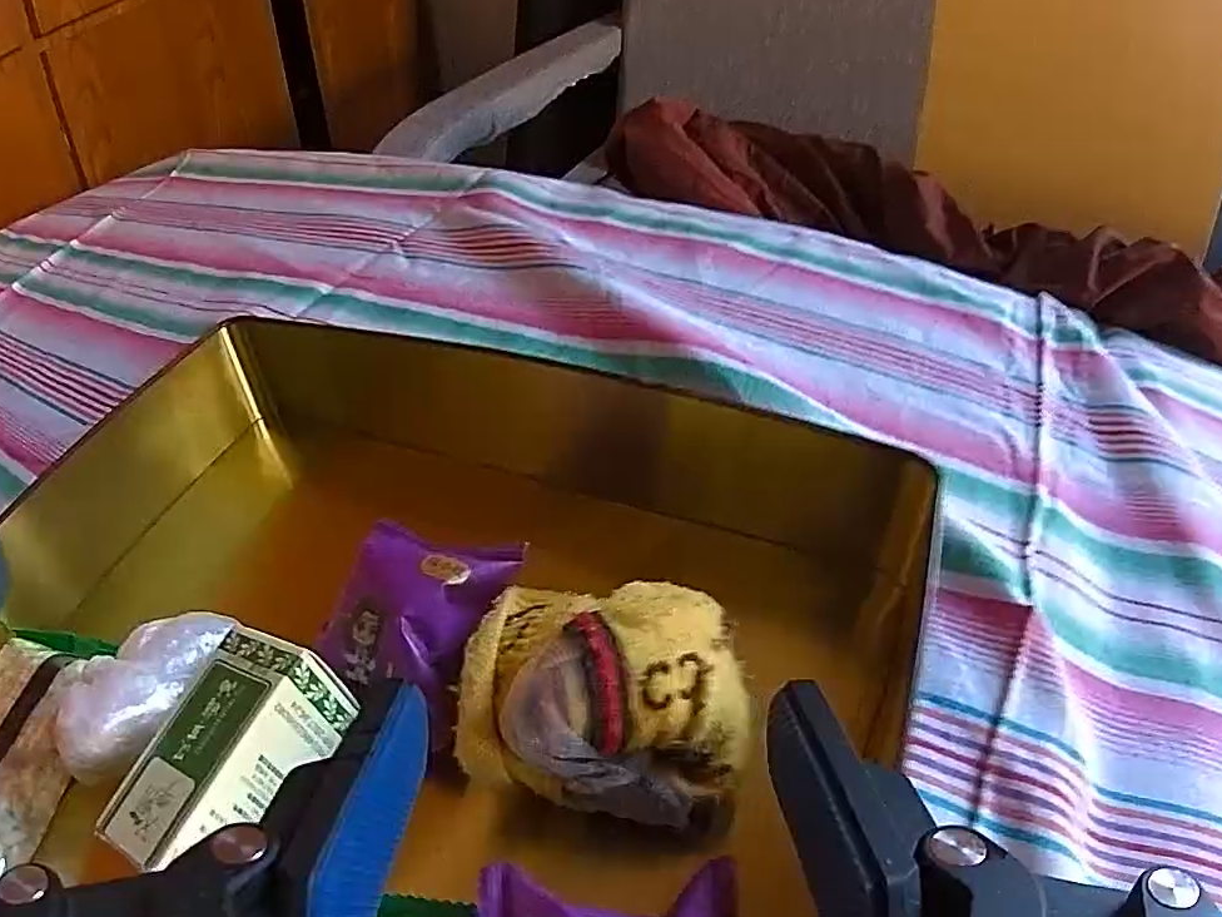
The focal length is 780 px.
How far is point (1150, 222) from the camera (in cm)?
66.0
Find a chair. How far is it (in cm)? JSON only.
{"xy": [1087, 30], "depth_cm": 58.8}
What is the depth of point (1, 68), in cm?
54.7
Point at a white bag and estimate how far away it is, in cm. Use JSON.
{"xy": [135, 682], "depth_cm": 17.5}
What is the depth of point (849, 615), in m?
0.221
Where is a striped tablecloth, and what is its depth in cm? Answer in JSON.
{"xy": [1162, 569], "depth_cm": 22.5}
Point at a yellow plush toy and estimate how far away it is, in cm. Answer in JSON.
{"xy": [636, 707], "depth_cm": 15.7}
